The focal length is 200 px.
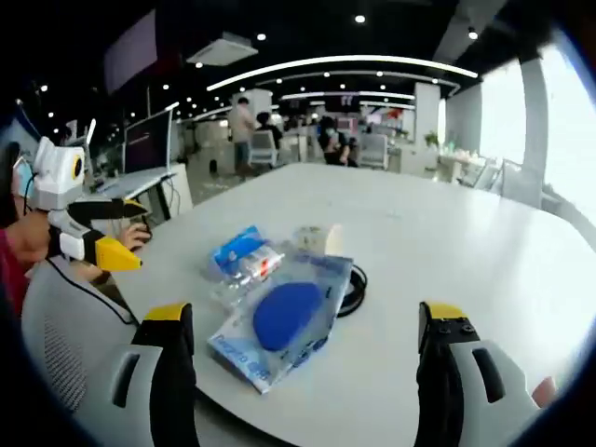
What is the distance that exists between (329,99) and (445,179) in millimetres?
2492

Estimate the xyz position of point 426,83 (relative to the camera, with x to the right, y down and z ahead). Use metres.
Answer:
(3.364, -3.707, 3.601)

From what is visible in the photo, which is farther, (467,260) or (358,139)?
(358,139)

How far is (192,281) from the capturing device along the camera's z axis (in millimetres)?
318

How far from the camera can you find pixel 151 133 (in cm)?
55.3

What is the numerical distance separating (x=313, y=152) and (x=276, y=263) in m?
3.750

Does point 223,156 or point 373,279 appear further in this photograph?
point 223,156

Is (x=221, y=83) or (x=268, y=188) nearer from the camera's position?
(x=268, y=188)

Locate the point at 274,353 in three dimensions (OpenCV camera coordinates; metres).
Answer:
(-0.033, 0.157, 0.193)

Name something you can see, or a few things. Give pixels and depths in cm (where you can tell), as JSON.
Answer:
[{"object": "small blue packet", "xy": [244, 253]}, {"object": "large packet", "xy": [283, 317], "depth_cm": 23.1}, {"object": "table", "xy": [447, 232], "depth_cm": 43.7}]

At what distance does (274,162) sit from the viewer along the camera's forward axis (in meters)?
2.867

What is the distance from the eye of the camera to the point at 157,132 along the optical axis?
0.547 metres

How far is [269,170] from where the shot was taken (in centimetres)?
295.4

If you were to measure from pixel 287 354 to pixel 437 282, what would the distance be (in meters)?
0.285

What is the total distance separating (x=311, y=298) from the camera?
0.823 ft

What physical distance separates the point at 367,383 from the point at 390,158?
10.905 feet

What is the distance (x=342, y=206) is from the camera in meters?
0.612

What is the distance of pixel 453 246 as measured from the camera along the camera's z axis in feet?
1.240
